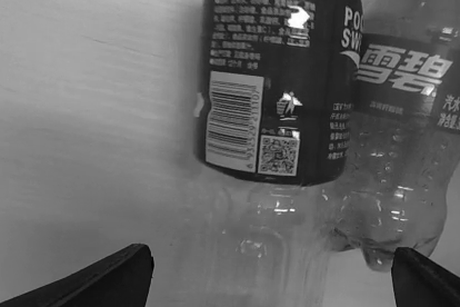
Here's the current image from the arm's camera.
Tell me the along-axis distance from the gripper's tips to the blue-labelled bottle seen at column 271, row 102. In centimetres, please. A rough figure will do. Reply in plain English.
About 4 cm, forward only.
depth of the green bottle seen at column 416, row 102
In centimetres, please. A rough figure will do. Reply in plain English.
17 cm or so.
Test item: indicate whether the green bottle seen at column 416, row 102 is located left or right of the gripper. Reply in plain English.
Hmm, right.
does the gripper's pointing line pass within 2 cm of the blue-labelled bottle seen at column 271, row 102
no
